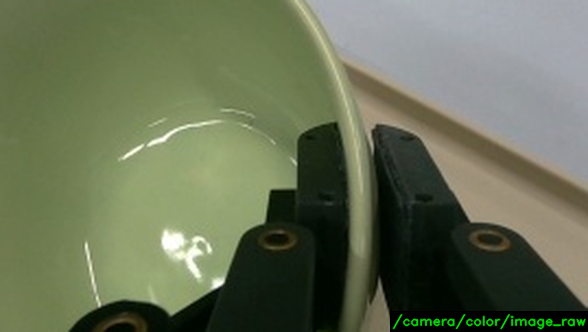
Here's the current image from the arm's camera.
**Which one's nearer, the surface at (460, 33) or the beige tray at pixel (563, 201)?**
the beige tray at pixel (563, 201)

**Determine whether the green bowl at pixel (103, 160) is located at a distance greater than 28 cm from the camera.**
no

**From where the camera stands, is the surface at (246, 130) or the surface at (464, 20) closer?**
the surface at (246, 130)

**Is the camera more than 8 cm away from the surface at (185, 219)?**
yes

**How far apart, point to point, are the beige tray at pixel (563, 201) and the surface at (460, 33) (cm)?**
~8.2 cm

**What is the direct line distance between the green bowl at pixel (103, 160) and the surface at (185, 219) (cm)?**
~2.9 cm

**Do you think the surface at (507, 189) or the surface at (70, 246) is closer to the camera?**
the surface at (70, 246)

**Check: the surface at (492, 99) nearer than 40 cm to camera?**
yes

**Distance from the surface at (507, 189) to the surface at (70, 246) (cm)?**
~14.2 cm

